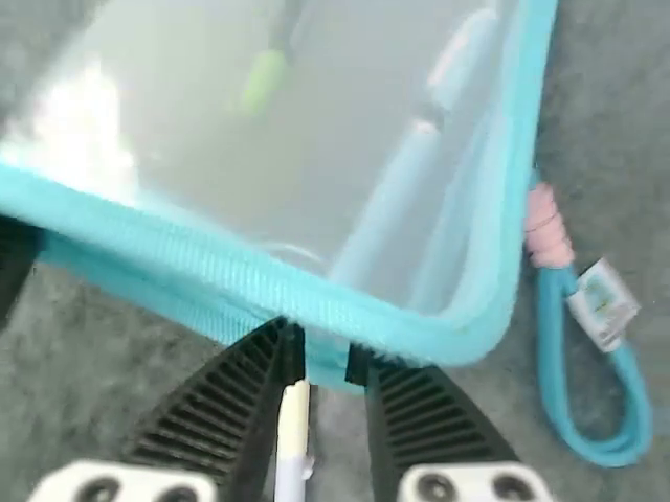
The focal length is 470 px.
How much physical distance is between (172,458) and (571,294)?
0.18 meters

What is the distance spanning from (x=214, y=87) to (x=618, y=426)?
228 millimetres

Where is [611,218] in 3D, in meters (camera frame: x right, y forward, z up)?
(0.117, 0.208, 0.015)

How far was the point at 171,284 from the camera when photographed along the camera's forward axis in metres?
0.14

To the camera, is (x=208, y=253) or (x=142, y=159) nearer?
(x=208, y=253)

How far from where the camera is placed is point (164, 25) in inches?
8.01

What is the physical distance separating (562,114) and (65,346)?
0.768 feet

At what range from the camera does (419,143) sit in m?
0.21

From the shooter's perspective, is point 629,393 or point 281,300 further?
point 629,393

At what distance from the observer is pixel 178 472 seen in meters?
0.07

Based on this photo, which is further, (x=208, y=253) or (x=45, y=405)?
(x=45, y=405)

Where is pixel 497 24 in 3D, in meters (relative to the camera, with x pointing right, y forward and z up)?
(0.069, 0.214, 0.102)

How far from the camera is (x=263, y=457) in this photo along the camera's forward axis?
0.10 metres

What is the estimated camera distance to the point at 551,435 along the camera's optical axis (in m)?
0.20

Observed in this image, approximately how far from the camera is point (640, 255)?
0.683ft

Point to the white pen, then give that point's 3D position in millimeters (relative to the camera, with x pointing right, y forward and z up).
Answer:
(294, 424), at (-20, 190, -69)

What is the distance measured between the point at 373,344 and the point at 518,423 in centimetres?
13.1

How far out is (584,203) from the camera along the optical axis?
208mm
